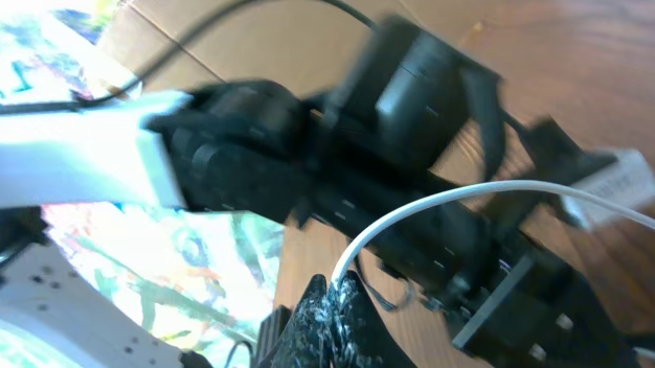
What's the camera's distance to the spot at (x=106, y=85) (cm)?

About 80.2 centimetres

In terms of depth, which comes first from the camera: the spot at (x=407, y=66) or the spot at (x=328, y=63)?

The spot at (x=407, y=66)

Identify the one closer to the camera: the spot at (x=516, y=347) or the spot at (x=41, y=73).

The spot at (x=516, y=347)

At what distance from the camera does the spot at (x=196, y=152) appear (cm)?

About 16.2 centimetres

